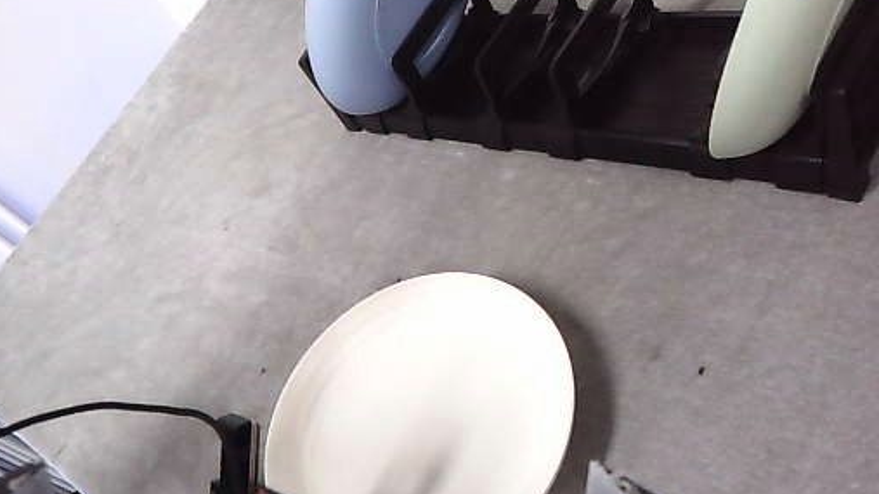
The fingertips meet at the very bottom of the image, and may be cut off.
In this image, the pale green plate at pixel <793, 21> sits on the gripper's right.
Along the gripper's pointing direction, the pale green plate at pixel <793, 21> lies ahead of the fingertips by 21.9 cm.
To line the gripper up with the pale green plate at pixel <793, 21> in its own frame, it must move 7.5 cm up.
